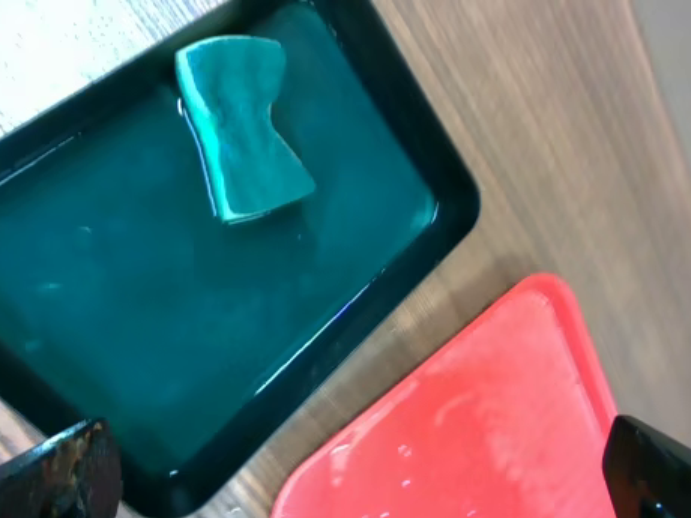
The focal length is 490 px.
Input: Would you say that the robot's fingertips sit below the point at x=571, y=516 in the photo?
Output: No.
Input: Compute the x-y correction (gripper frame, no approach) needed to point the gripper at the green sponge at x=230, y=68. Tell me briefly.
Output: The gripper should go 6.5cm to the left and 5.7cm up.
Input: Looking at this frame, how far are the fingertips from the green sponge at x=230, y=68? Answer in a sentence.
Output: Right now, the green sponge is 20.9cm from the gripper tips.
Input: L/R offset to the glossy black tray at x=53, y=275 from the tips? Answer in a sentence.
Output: To line the gripper up with the glossy black tray, it needs to move 15.3cm to the left.
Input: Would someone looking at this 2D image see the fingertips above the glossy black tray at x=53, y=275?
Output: No.
